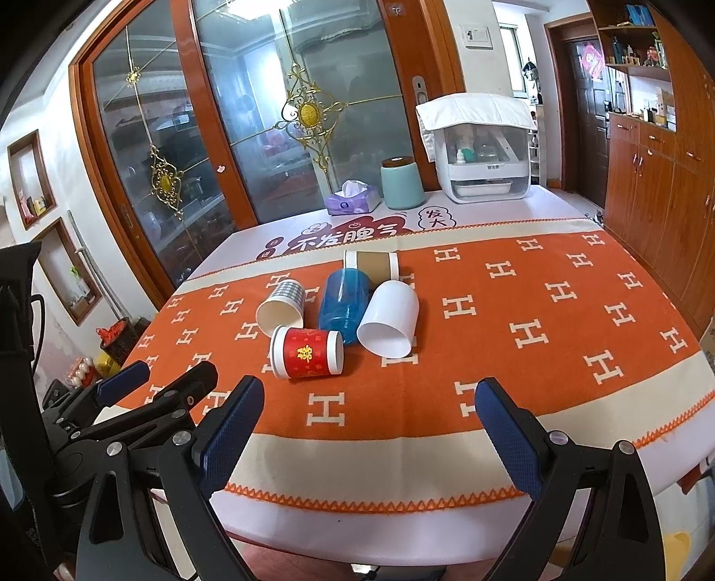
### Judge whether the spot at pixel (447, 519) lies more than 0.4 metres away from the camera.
nope

